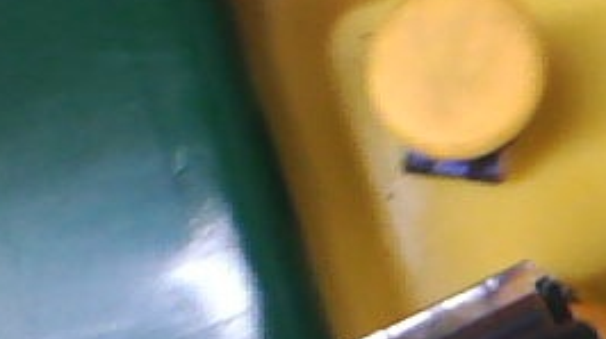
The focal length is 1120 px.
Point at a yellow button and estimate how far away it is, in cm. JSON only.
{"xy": [454, 60], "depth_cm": 23.7}
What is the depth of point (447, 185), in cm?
30.9
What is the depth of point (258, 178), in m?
0.245
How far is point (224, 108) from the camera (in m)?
0.245
